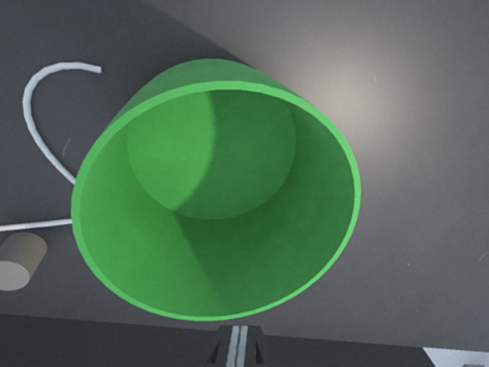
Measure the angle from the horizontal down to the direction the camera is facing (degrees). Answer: 60
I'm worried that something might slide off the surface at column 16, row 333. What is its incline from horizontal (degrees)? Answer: 90
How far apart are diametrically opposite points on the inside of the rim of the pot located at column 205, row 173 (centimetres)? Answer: 17
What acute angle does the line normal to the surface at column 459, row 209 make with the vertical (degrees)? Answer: 0
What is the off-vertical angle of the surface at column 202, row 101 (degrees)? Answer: 90
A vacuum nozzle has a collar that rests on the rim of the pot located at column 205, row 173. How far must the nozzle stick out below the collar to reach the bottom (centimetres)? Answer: 12
